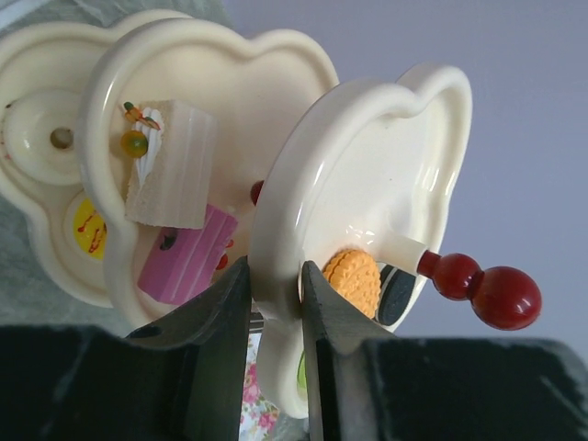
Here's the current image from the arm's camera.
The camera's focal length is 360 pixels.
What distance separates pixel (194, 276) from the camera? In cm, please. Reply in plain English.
From the viewpoint of this photo, pixel (194, 276) is 22.1 centimetres away.
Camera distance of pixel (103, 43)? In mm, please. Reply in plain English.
From the lens, pixel (103, 43) is about 275 millimetres away.
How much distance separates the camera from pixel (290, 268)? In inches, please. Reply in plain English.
In camera coordinates, pixel (290, 268) has a depth of 4.9 inches.
